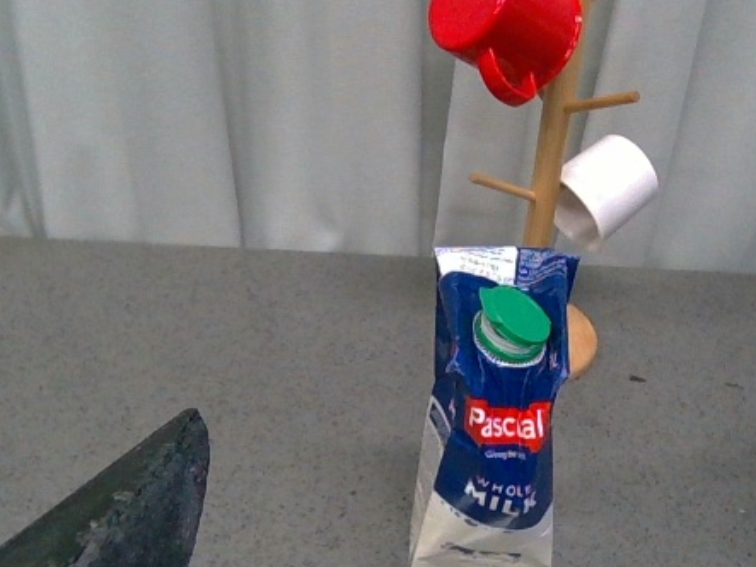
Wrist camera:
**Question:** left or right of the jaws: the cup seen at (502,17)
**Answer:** right

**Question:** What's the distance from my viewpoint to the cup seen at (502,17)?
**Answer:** 384mm

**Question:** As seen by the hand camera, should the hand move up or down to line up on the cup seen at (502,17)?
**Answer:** up

